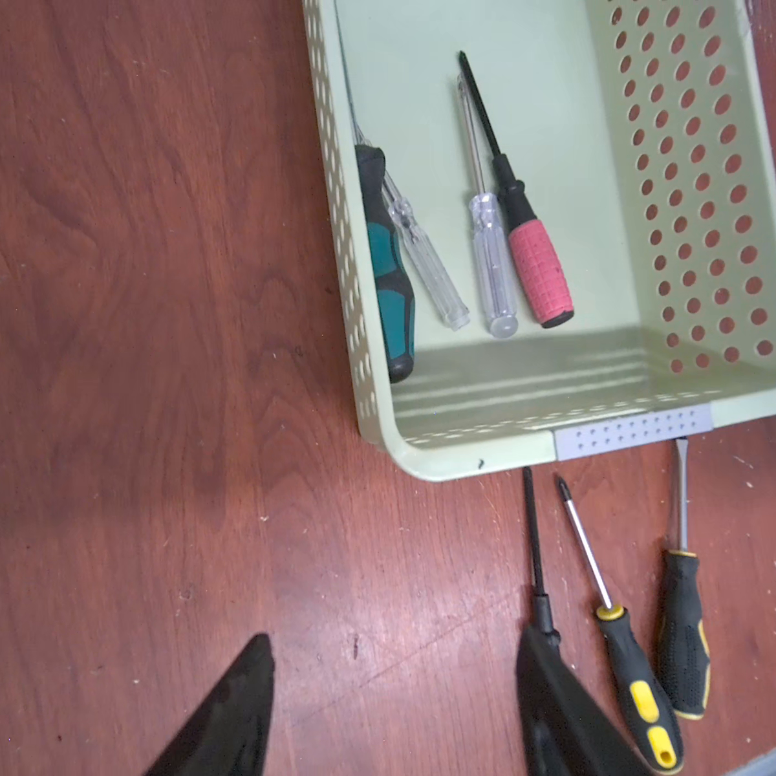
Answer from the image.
(1) Which way should the gripper move sideways to back away from the black-and-yellow rubber-handled screwdriver at pixel (652, 723), left or right, from the camera's view?
Solution: left
(2) If you stood opposite the camera facing the lens, which side is the black-and-yellow rubber-handled screwdriver at pixel (652, 723) on, left or right?
Solution: left
